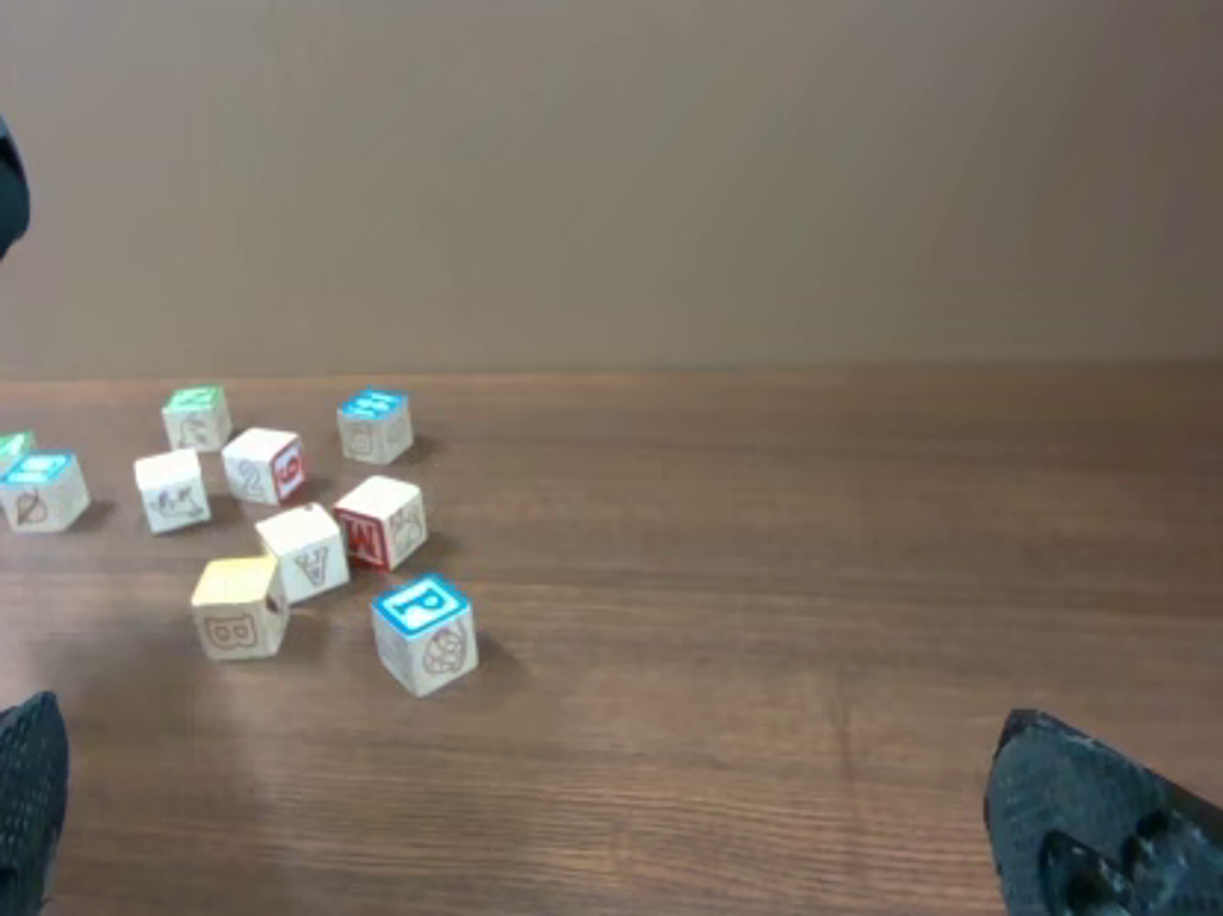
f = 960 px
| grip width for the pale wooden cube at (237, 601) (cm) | 4 |
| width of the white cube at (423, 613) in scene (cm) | 4 |
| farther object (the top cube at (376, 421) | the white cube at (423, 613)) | top cube |
